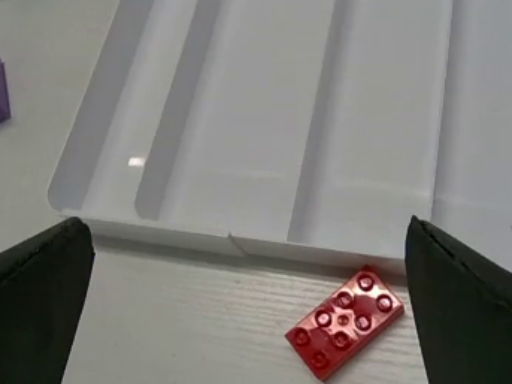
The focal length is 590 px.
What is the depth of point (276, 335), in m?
0.357
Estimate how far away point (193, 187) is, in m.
0.410
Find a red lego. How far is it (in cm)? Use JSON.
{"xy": [363, 308], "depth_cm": 33.4}
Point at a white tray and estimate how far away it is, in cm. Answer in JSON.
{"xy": [269, 114], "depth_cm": 42.1}
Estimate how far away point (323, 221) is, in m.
0.378
